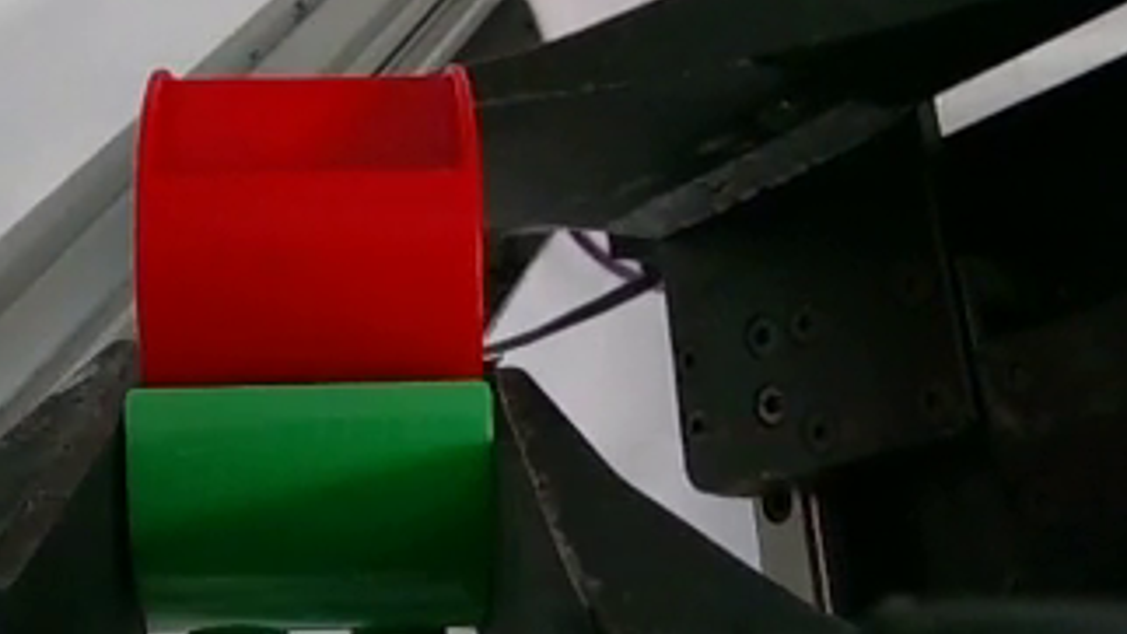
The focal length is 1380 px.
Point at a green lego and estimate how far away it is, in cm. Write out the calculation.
Location: (309, 474)
Endpoints: (307, 387), (315, 629)
Size in pixels = √((315 - 307)² + (629 - 387)²) = 242 px
Actual size ≈ 2.2 cm
Distance from the camera = focal length · actual size / size in pixels = 1380 · 2.2 / 242 = 12.5 cm
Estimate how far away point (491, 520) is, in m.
0.121
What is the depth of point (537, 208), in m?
0.191
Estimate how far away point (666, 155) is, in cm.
17.7
